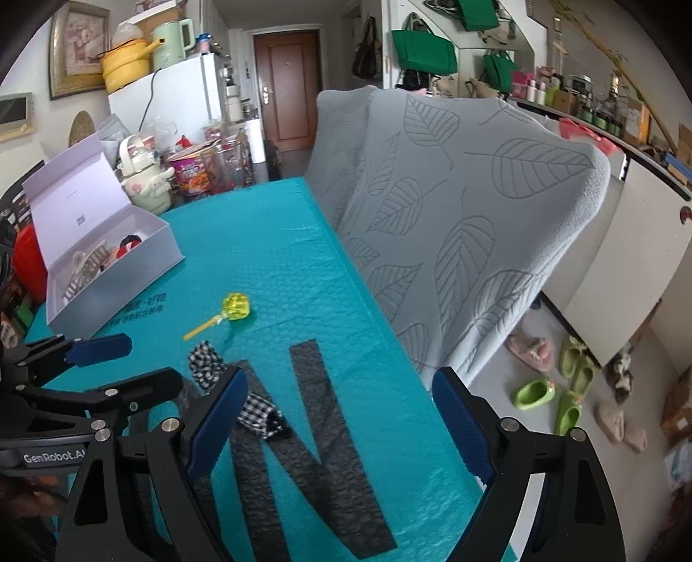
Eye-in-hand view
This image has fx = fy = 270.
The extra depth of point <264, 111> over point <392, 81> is 166 cm.
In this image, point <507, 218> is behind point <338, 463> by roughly 11 cm.
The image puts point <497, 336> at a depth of 28 cm.
